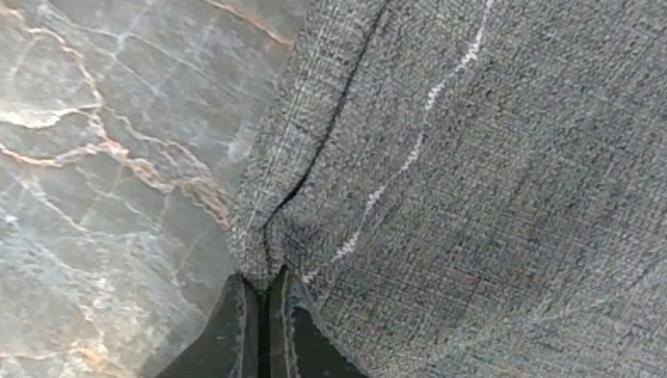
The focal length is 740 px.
Operator: What depth does the camera see pixel column 116, row 9 at?
1. 38 millimetres
2. 149 millimetres
3. 75 millimetres
Robot: 2.
Operator: is the camera less than 80 millimetres away from pixel column 128, row 138
1. No
2. Yes
Robot: 1.
Operator: Give me the depth of pixel column 470, row 337.
1. 172 millimetres
2. 102 millimetres
Robot: 1.
Operator: So how far away from us is pixel column 523, row 113 in this picture?
1. 78 millimetres
2. 161 millimetres
3. 683 millimetres
4. 332 millimetres
Robot: 2.
Operator: Determine whether pixel column 114, row 234 is positioned at a distance of less than 70 millimetres from the camera.
1. Yes
2. No
Robot: 2.
